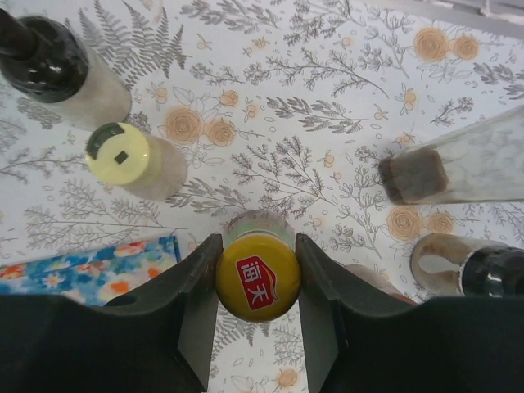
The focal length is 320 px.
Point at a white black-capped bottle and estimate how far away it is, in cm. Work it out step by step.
Position in the image: (46, 63)
Edge pixels: (37, 101), (78, 39)
Size in pixels = sqrt((78 - 37)^2 + (101 - 39)^2) = 74 px
Physical size ≈ 5.6 cm
Depth = focal length * physical size / size in pixels = 320 * 5.6 / 74 = 24.2 cm
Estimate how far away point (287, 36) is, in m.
0.351
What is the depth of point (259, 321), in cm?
12.2
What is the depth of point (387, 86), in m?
0.354
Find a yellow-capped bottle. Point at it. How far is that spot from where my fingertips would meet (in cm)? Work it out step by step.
Where the fingertips would meet: at (259, 241), depth ≈ 14.9 cm
Yellow-capped bottle: at (128, 159), depth ≈ 23.3 cm
Ahead = object depth - fingertip depth = 23.3 - 14.9 = 8.4 cm
Right of the fingertips ≈ -9.6 cm
Down from the fingertips ≈ -4.9 cm
Total distance = sqrt(ahead^2 + right^2 + down^2) = sqrt(8.4^2 + (-9.6)^2 + (-4.9)^2) = 13.7 cm
